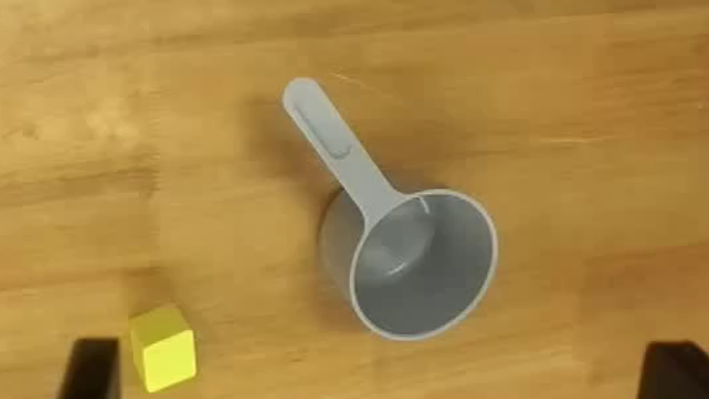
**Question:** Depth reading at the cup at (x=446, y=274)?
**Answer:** approx. 21.6 inches

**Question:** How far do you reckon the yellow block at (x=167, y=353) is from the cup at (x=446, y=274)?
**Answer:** approx. 6.3 inches

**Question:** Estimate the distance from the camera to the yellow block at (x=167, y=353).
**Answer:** approx. 19.5 inches

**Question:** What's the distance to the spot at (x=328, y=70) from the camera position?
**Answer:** approx. 20.5 inches

